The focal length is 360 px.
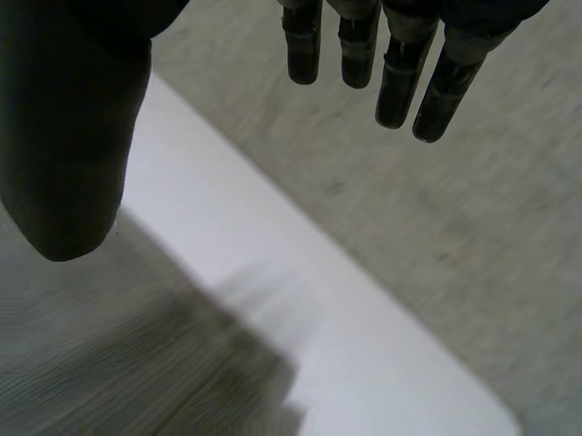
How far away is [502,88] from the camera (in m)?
0.491

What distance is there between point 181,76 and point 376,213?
1.511 ft

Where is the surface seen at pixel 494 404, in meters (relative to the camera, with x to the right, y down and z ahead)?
(0.308, 0.283, 0.529)

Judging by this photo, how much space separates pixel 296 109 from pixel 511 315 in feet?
1.528

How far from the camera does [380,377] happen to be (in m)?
0.434

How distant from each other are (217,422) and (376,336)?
0.853 feet

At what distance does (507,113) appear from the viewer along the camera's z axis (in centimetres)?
49.3

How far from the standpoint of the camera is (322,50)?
585 mm

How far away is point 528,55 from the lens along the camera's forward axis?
0.475 meters

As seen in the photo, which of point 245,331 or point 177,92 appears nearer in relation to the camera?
point 245,331

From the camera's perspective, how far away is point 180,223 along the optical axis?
0.409 m

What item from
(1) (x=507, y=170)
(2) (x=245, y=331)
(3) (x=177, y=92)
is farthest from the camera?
(3) (x=177, y=92)

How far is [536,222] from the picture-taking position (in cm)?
49.6

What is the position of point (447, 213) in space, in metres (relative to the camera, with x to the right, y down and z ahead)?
(0.242, -0.002, 0.541)

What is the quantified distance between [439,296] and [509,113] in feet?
0.943

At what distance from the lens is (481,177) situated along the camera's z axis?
517 millimetres

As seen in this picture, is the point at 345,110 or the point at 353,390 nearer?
the point at 353,390

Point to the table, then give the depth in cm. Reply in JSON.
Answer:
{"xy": [363, 355], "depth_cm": 44.4}
